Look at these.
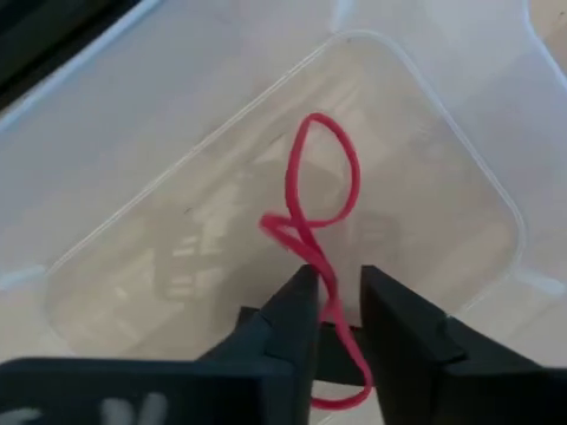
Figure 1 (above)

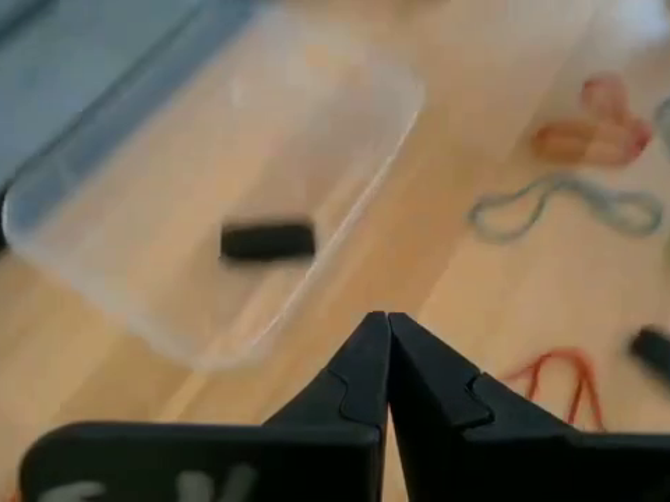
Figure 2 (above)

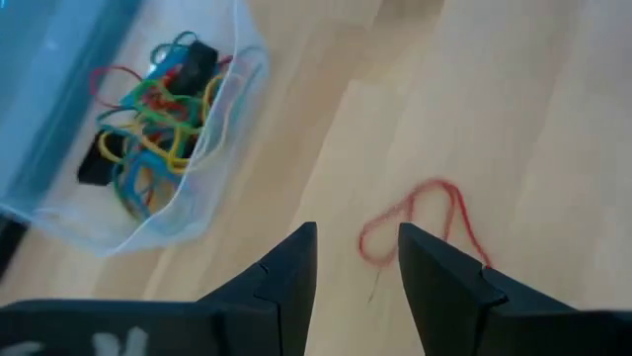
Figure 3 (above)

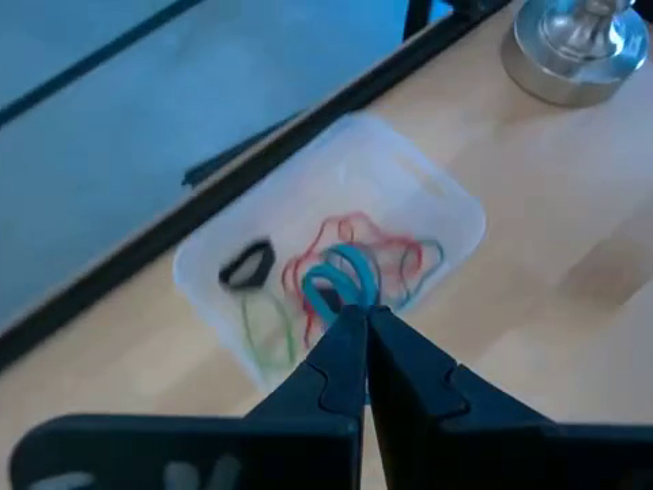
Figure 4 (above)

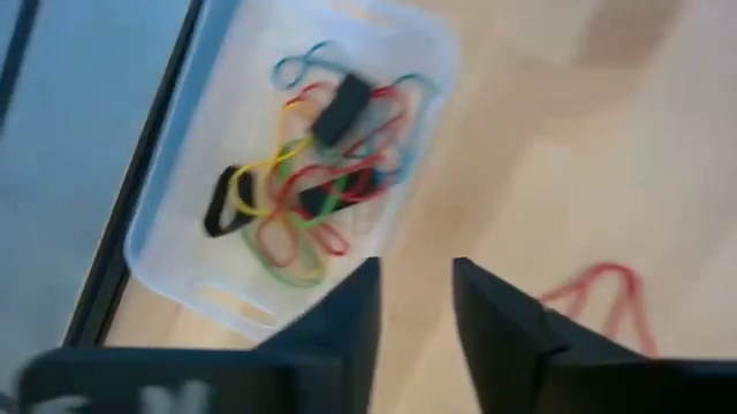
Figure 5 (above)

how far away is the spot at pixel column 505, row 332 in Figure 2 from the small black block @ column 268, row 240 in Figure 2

15.9 centimeters

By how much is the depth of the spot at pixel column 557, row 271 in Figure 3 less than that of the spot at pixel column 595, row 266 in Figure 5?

5.5 centimeters

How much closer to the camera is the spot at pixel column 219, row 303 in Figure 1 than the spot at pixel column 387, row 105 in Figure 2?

20.6 centimeters

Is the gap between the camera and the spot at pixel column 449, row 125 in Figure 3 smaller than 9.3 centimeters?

no

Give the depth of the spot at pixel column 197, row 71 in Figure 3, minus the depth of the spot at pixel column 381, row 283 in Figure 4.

-11.4 centimeters

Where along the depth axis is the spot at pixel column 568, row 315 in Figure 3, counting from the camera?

4.0 centimeters

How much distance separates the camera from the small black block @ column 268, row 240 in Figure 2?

28.0 centimeters

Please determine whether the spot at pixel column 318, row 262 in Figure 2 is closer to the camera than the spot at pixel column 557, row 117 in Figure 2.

yes

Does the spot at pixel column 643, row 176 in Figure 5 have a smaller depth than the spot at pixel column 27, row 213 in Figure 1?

no

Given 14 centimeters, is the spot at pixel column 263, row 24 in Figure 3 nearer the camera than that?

no

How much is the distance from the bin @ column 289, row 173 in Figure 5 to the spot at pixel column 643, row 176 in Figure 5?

24.2 centimeters

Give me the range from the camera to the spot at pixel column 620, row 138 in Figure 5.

24.6 centimeters

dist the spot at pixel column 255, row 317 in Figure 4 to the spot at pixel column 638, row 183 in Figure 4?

36.6 centimeters

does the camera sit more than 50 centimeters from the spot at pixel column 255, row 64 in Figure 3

no

